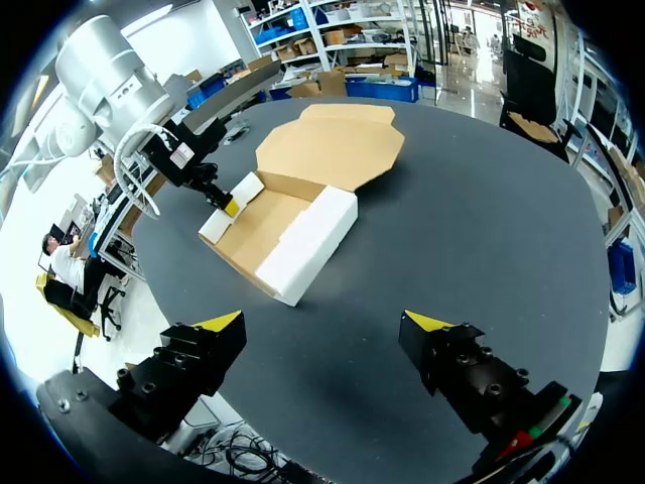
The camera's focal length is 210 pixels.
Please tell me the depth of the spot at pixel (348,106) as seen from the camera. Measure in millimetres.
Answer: 319
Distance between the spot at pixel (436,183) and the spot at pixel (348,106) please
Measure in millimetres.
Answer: 201
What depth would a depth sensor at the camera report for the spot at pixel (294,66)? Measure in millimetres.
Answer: 2660
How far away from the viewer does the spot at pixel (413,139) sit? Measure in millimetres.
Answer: 342
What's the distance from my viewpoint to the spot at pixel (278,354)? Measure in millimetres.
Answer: 209
